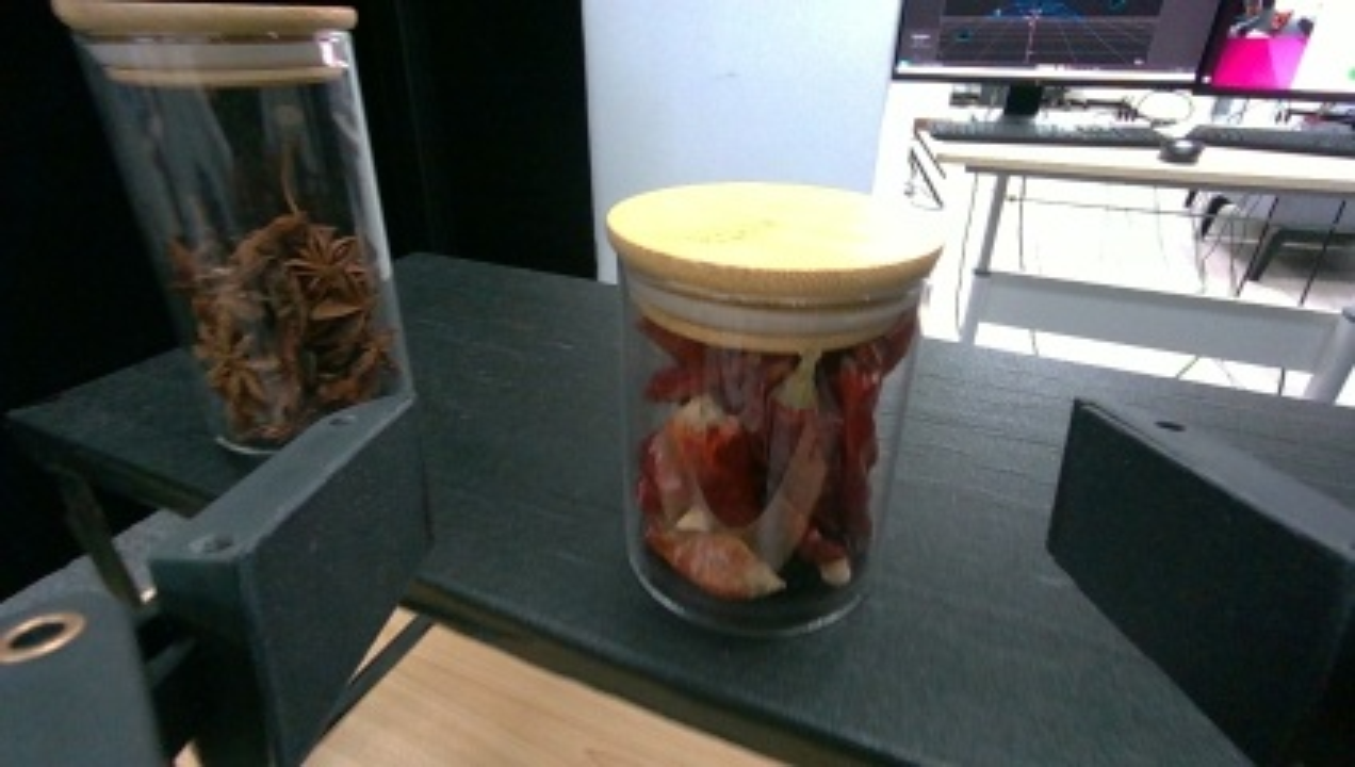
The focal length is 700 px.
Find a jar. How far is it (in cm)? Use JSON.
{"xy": [774, 270], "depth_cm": 12.0}
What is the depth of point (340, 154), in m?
0.19
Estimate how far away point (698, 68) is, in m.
1.89
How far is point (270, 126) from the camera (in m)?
0.18
